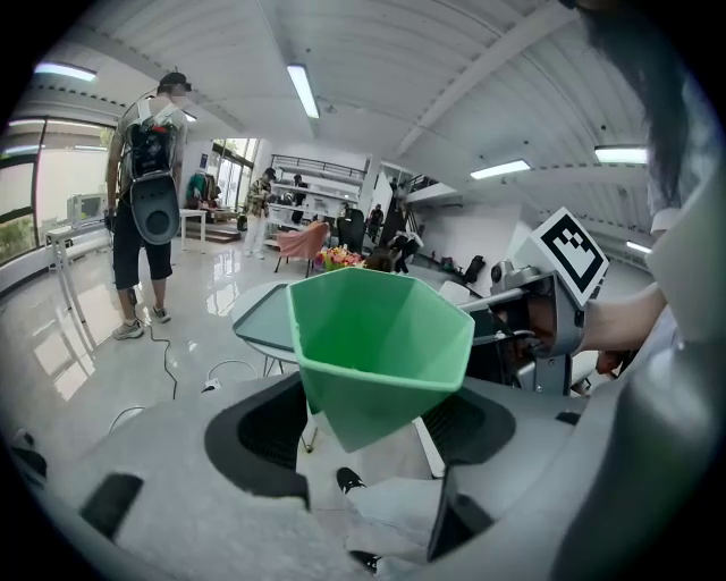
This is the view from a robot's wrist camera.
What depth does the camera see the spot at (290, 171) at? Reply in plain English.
Somewhere near 3.26 meters.
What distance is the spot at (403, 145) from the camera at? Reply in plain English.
Estimated at 2.72 meters.
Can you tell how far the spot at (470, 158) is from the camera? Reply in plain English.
Its depth is about 2.44 meters.
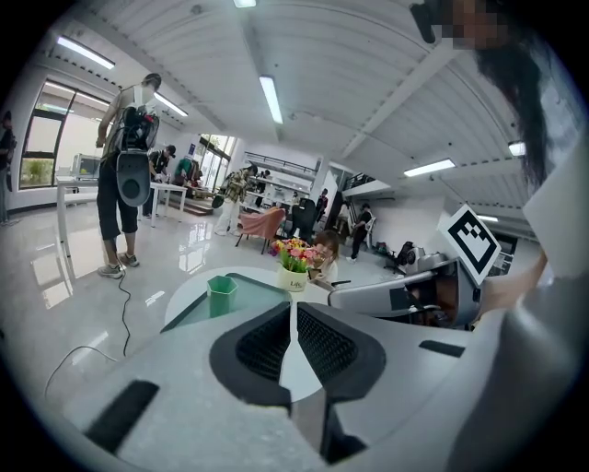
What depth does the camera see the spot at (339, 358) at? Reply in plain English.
Somewhere near 0.06 meters.
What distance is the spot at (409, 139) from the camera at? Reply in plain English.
Estimated at 1.81 meters.
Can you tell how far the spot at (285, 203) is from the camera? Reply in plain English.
Its depth is about 3.44 meters.
